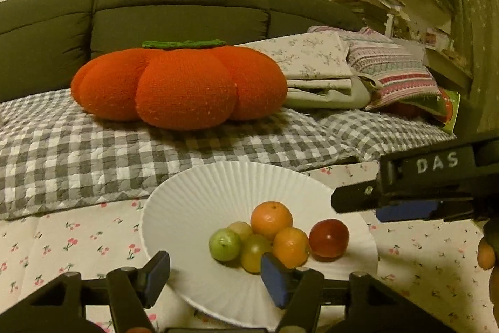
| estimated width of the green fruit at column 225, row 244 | 26 mm |
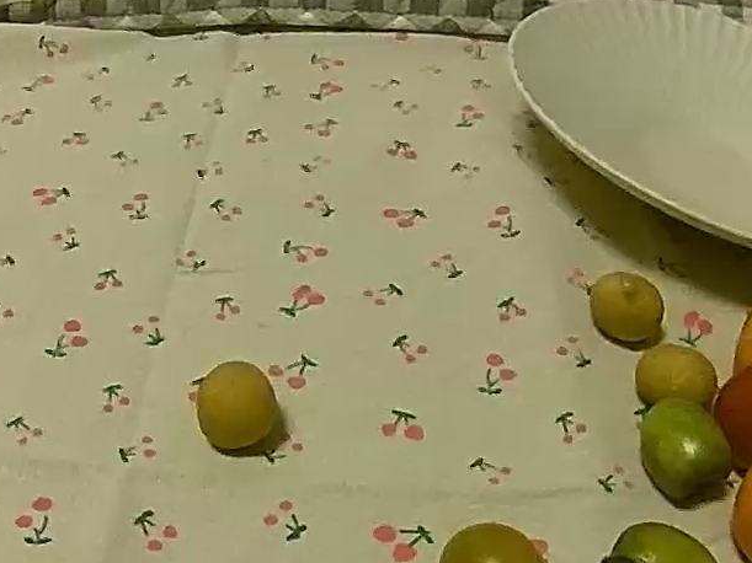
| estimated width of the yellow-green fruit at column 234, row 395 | 25 mm |
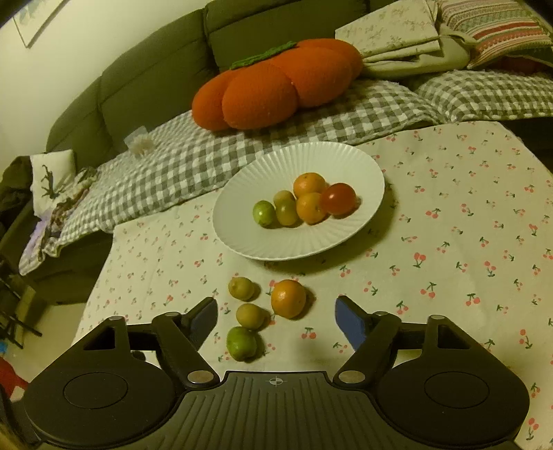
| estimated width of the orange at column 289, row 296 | 31 mm |
